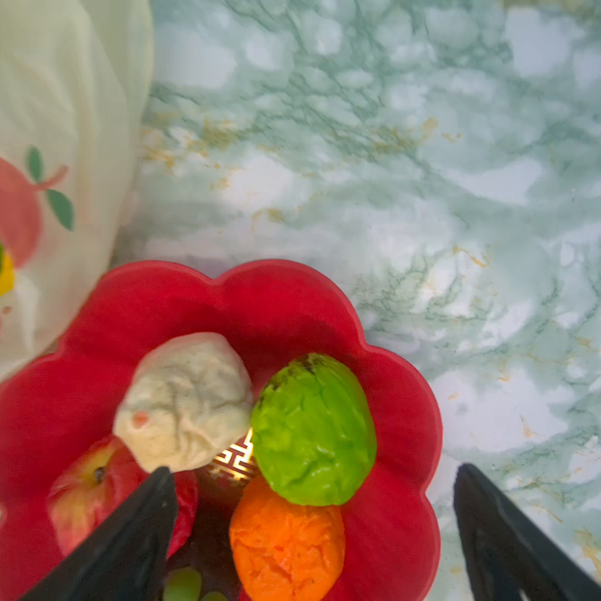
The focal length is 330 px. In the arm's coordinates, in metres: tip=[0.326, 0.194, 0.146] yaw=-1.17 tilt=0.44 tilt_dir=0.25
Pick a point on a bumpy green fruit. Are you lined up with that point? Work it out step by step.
Bumpy green fruit: pixel (314, 432)
Going straight down, the gripper lands at: (296, 404)
Offset right in the picture ≈ 0.008 m
Offset up in the picture ≈ -0.012 m
Picture right, in the arm's axes = (cos(yaw), sin(yaw)) = (cos(-1.17), sin(-1.17)) = (0.390, -0.921)
Picture up, in the arm's axes = (-sin(yaw), cos(yaw)) = (0.921, 0.390)
Move = offset right * picture right + offset up * picture up = 0.008 * (0.390, -0.921) + (-0.012) * (0.921, 0.390) = (-0.008, -0.012) m
Target = tip + move = (0.326, 0.194) + (-0.008, -0.012) = (0.318, 0.182) m
Distance to move = sqrt((-0.008)^2 + (-0.012)^2) = 0.014 m
Lined up (within 0.02 m)? 0.014 < 0.02, so yes
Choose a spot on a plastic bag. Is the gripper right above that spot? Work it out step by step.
Plastic bag: pixel (40, 159)
Going straight down, the gripper lands at: (296, 404)
Offset right in the picture ≈ -0.104 m
Offset up in the picture ≈ 0.098 m
Picture right, in the arm's axes = (cos(yaw), sin(yaw)) = (cos(-1.17), sin(-1.17)) = (0.390, -0.921)
Picture up, in the arm's axes = (-sin(yaw), cos(yaw)) = (0.921, 0.390)
Move = offset right * picture right + offset up * picture up = -0.104 * (0.390, -0.921) + 0.098 * (0.921, 0.390) = (0.050, 0.134) m
Target = tip + move = (0.326, 0.194) + (0.050, 0.134) = (0.376, 0.328) m
Distance to move = sqrt(0.050^2 + 0.134^2) = 0.143 m
Lined up (within 0.02 m)? 0.143 >= 0.02, so no
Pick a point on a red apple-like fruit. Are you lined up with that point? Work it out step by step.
Red apple-like fruit: pixel (103, 477)
Going straight down, the gripper lands at: (296, 404)
Offset right in the picture ≈ -0.097 m
Offset up in the picture ≈ -0.038 m
Picture right, in the arm's axes = (cos(yaw), sin(yaw)) = (cos(-1.17), sin(-1.17)) = (0.390, -0.921)
Picture up, in the arm's axes = (-sin(yaw), cos(yaw)) = (0.921, 0.390)
Move = offset right * picture right + offset up * picture up = -0.097 * (0.390, -0.921) + (-0.038) * (0.921, 0.390) = (-0.073, 0.075) m
Target = tip + move = (0.326, 0.194) + (-0.073, 0.075) = (0.253, 0.269) m
Distance to move = sqrt((-0.073)^2 + 0.075^2) = 0.105 m
Lined up (within 0.02 m)? 0.105 >= 0.02, so no
